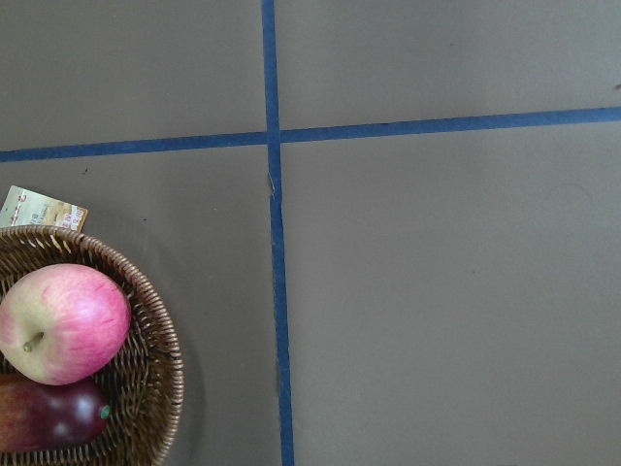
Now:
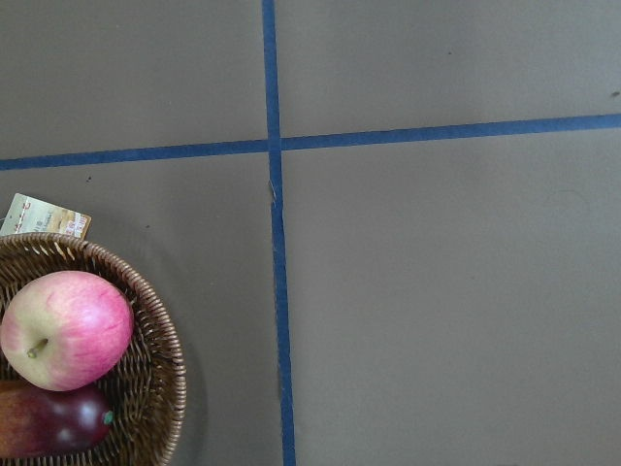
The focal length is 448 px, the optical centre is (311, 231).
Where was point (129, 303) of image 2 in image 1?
[126, 297]
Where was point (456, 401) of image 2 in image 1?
[456, 396]
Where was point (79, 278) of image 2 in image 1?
[75, 271]
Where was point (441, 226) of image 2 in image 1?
[441, 220]
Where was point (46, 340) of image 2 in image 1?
[41, 333]
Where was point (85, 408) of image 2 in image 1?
[82, 402]
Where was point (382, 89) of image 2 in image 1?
[383, 81]
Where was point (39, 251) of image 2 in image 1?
[35, 244]
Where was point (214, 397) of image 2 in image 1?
[212, 391]
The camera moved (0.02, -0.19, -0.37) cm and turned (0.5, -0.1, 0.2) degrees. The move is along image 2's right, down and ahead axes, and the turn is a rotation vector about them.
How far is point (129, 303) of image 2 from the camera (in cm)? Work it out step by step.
Same point in image 1: (126, 297)
Lens distortion: small
With the camera's turn undone = (126, 297) rotated by (-0.5, 0.1, -0.2) degrees = (127, 302)
Parallax in x = 127 - 129 = -2 px, too small to triangulate
Depth ≈ 33.8 cm
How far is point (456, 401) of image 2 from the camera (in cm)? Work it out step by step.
Same point in image 1: (456, 396)
Lens distortion: small
With the camera's turn undone = (456, 396) rotated by (-0.5, 0.1, -0.2) degrees = (458, 400)
Parallax in x = 458 - 456 = 2 px, too small to triangulate
Depth ≈ 34.9 cm
